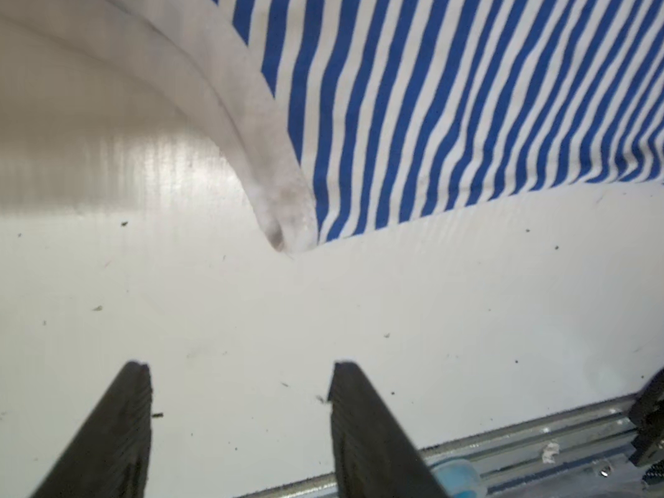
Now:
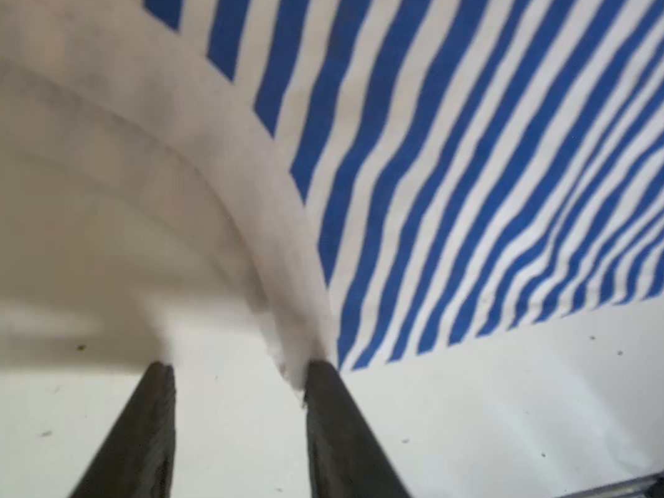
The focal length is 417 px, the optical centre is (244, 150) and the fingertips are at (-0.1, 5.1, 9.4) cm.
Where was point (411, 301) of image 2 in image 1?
[363, 179]
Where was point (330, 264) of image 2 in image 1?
[298, 145]
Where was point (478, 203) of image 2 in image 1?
[400, 96]
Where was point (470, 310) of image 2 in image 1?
[412, 191]
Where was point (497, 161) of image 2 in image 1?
[407, 62]
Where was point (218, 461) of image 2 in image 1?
[231, 345]
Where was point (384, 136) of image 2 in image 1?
[321, 43]
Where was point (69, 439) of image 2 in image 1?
[115, 312]
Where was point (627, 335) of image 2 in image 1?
[558, 229]
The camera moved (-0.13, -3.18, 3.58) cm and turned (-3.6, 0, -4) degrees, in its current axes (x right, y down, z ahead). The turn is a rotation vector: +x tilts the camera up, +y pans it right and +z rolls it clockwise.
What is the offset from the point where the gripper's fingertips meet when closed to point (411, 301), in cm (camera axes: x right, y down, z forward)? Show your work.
Match in image 1: (363, 179)
Lens distortion: small
Without the rotation = (363, 179) rotated by (3.6, 0, 4) degrees = (361, 161)
Shift in y = 161 - 301 = -140 px
Pixels from centre = 161 - 150 = 11 px
Depth = (focal length × move down - pixels from centre × move ahead) / shift = (417 × (-3.18) - 11 × 3.58) / (-140) = (-1326.06 - 39.38) / (-140) = -1365.44 / (-140) = 9.8 cm
Right of the camera ≈ 3.9 cm
Down from the camera ≈ 3.3 cm
From the fingertips = (right, down, depth) - fingertips = (3.9, 3.3, 9.8) - (-0.1, 5.1, 9.4) = (4.0, -1.8, 0.4) cm
Between the fingers? maybe
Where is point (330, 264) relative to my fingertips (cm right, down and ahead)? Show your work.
Match in image 1: (298, 145)
Lens distortion: small
Without the rotation = (298, 145) rotated by (3.6, 0, 4) degrees = (299, 123)
Shift in y = 123 - 264 = -141 px
Pixels from centre = 123 - 150 = -27 px
Depth = (focal length × move down - pixels from centre × move ahead) / shift = (417 × (-3.18) - (-27) × 3.58) / (-141) = (-1326.06 - (-96.66)) / (-141) = -1229.4 / (-141) = 8.7 cm
Right of the camera ≈ 1.8 cm
Down from the camera ≈ 2.2 cm
From the fingertips = (right, down, depth) - fingertips = (1.8, 2.2, 8.7) - (-0.1, 5.1, 9.4) = (1.9, -2.9, -0.7) cm
Between the fingers? no
